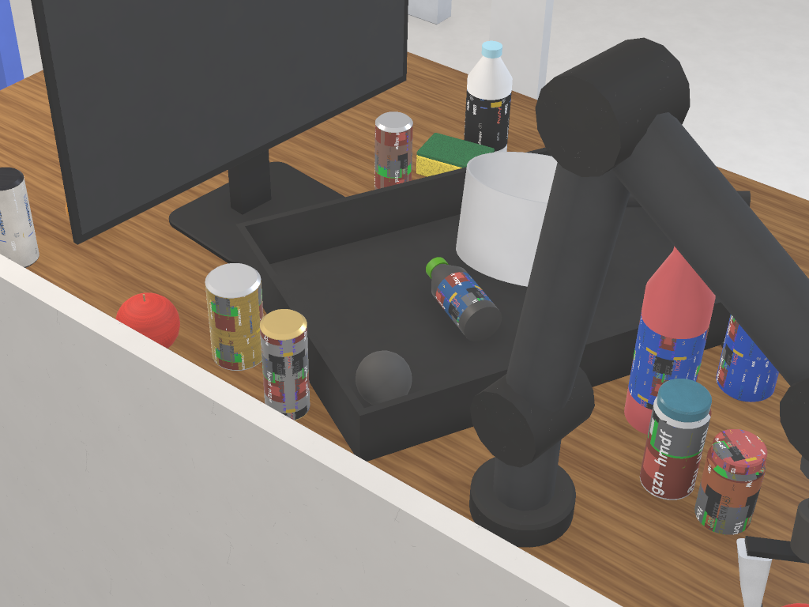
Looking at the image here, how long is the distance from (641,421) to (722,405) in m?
0.117

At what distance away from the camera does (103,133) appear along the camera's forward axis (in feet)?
5.041

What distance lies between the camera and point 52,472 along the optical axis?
115.9cm

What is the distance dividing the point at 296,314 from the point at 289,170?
1.675ft

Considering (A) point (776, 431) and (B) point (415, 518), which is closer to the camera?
(B) point (415, 518)

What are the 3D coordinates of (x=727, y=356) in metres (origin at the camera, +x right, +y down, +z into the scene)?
(0.385, 0.063, 1.515)

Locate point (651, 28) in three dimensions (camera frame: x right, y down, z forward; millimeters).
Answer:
(801, -894, 4127)

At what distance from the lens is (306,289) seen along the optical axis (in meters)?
1.687

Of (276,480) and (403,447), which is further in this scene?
(403,447)

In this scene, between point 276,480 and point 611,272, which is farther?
point 611,272

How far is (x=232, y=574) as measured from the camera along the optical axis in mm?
1039

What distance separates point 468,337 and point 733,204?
615 mm

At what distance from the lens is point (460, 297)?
1600mm

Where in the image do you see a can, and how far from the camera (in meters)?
(285, 362), 1.432 meters

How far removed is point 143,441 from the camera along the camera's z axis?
1.019 meters

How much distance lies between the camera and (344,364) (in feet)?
5.154

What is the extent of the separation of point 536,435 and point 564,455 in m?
0.230

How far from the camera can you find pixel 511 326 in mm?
1635
